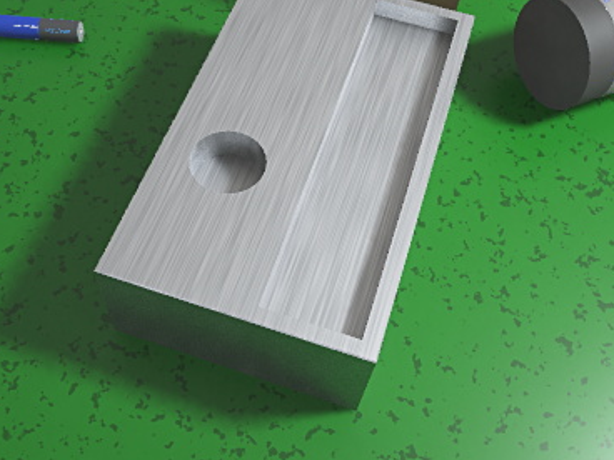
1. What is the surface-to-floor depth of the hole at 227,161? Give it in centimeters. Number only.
1.4
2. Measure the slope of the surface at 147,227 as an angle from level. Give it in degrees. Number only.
0
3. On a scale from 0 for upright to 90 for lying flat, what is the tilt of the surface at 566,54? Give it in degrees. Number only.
0
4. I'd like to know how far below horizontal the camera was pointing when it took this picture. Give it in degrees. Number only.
58
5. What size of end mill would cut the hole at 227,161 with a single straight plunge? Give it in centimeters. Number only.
2.8
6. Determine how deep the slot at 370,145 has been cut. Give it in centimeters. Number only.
0.8
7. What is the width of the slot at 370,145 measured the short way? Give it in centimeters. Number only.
3.5
